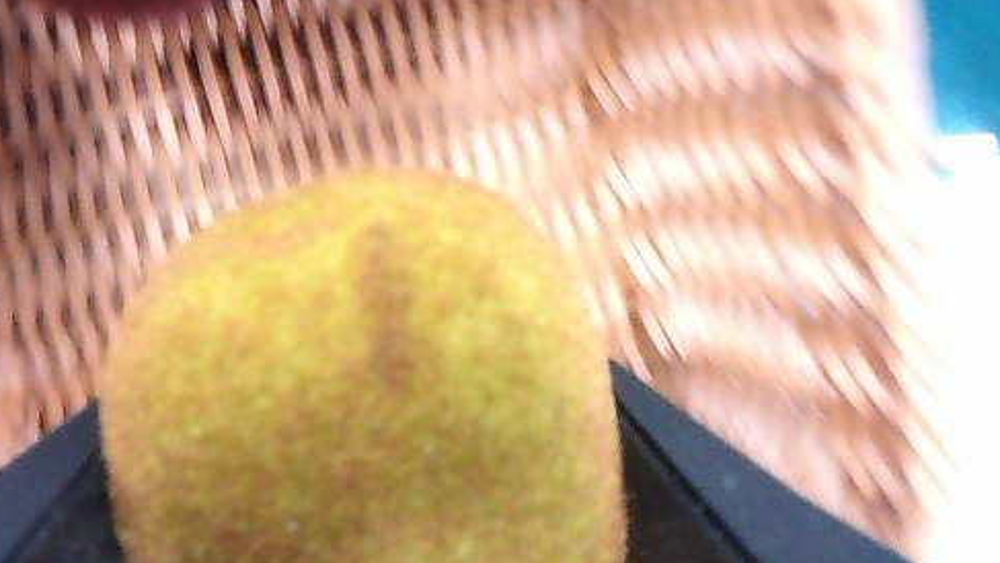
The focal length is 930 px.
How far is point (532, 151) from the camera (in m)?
0.20
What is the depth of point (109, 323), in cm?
20.2
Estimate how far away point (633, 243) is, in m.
0.20
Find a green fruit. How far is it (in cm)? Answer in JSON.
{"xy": [360, 438], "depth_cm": 8.1}
